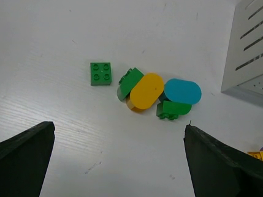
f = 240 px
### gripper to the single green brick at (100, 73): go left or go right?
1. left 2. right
1.

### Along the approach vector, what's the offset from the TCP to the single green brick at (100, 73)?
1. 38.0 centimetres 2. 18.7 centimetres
2.

